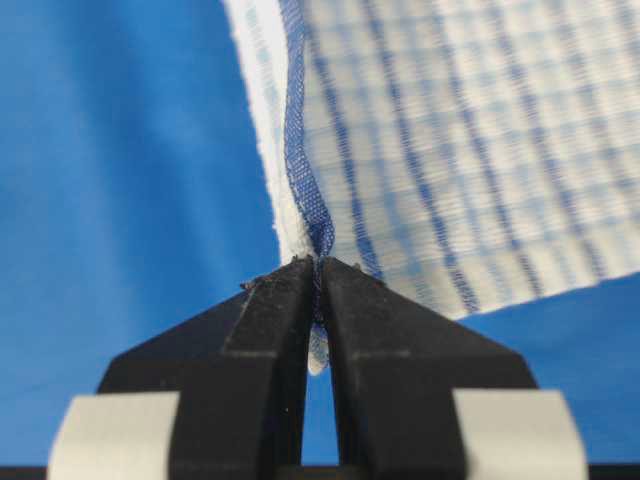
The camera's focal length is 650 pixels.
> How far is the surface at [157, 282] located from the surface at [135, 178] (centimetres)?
I'd say 4.6cm.
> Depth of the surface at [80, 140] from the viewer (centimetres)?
Somewhere near 28.5cm.
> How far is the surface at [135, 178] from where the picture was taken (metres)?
0.281m.
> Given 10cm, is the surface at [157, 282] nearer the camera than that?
no
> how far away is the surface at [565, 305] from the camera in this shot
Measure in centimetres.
Close to 26.2cm.
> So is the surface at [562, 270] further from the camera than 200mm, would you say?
yes
